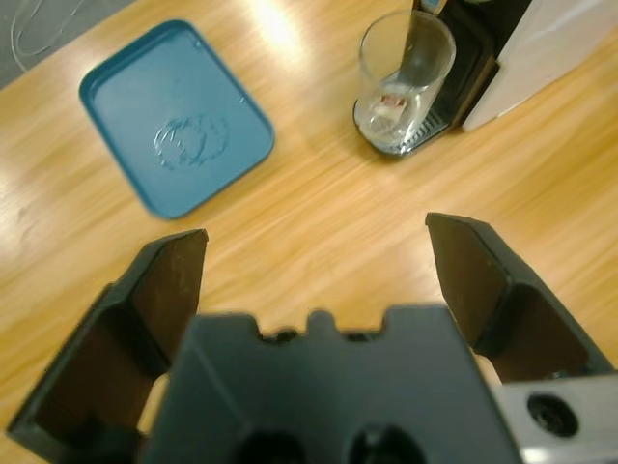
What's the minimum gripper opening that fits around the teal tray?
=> About 6.6 in
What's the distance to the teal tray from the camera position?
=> About 13.5 in
